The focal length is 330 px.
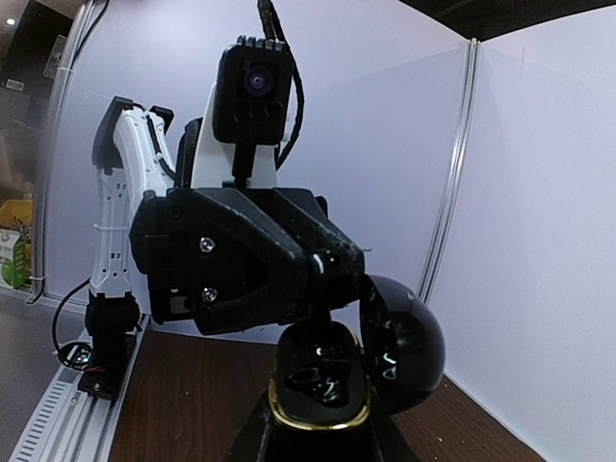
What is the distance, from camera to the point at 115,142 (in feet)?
1.226

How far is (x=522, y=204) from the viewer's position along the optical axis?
2.078 feet

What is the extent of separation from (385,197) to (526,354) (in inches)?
19.84

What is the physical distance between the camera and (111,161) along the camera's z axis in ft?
1.308

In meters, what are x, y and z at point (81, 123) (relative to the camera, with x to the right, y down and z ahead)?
(-0.497, -0.226, 0.556)

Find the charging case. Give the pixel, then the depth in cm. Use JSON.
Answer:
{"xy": [320, 409], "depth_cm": 6.5}

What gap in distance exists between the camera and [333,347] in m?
0.085

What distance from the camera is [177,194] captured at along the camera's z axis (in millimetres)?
134

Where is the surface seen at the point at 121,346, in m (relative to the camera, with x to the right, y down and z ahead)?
(-0.326, 0.200, 0.468)

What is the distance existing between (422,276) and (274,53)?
854 mm

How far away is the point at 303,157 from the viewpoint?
72.2 cm

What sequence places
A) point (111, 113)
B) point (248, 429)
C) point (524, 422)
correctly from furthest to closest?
point (524, 422) > point (111, 113) > point (248, 429)

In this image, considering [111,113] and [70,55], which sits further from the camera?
[70,55]

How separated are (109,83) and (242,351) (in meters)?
0.649

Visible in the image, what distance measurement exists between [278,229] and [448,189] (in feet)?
2.798

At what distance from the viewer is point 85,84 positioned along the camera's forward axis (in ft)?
1.770

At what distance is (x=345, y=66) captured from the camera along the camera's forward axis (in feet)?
2.325

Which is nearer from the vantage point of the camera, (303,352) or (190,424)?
(303,352)
